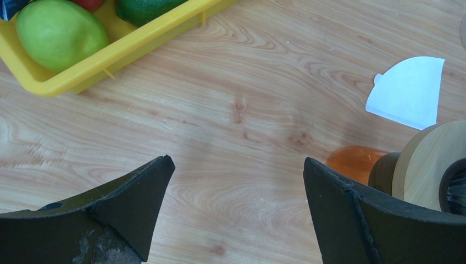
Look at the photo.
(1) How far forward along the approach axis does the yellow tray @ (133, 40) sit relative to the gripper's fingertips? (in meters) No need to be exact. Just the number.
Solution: 0.13
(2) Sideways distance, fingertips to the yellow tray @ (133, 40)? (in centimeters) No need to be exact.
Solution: left by 10
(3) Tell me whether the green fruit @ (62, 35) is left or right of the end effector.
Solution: left
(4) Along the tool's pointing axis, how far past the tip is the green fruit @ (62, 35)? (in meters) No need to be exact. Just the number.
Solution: 0.12
